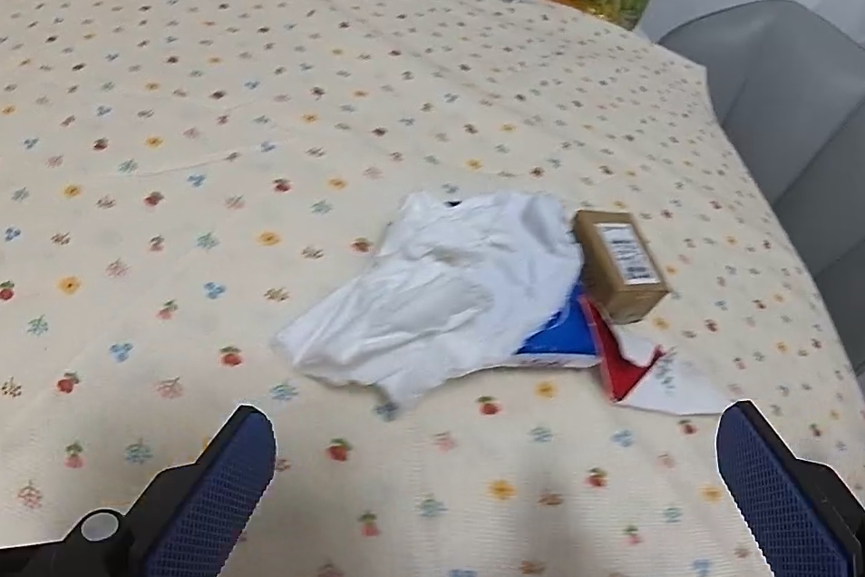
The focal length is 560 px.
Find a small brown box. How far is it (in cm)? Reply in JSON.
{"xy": [626, 284], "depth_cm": 22.4}
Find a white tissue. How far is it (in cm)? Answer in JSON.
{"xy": [460, 284], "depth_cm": 16.4}
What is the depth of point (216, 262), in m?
0.19
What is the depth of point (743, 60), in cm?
64.8
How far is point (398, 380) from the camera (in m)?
0.16
